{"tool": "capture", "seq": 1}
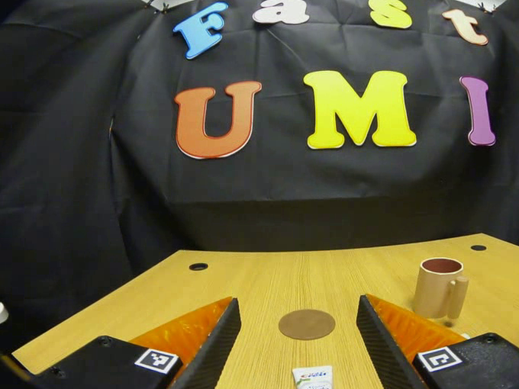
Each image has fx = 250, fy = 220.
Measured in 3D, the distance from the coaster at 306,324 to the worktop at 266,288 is 0.159 m.
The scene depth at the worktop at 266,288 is 0.471 m.
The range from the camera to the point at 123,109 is 0.708 m.
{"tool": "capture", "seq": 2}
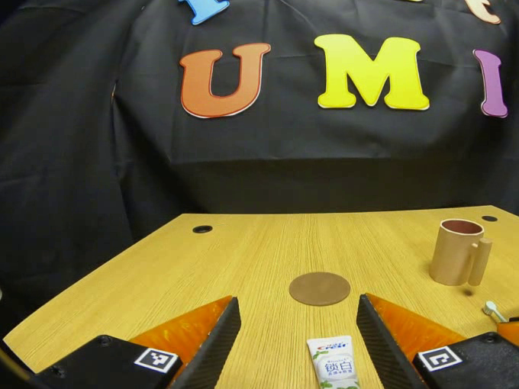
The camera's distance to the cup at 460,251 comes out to 0.242 m.
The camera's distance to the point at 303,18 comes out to 0.577 m.
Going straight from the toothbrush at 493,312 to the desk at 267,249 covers 0.416 m.
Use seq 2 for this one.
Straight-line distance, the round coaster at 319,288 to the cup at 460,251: 0.213 m.
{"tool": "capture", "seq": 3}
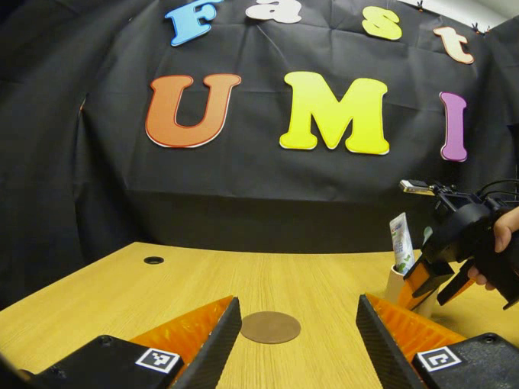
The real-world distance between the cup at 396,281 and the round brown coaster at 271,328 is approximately 0.202 m.
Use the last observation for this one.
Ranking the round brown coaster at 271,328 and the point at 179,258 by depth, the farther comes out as the point at 179,258.
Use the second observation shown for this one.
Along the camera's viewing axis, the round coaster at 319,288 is 0.319 m out.
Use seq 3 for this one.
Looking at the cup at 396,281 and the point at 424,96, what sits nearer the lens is the cup at 396,281.
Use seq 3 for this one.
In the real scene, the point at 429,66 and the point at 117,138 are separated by 1.132 m, point to point.
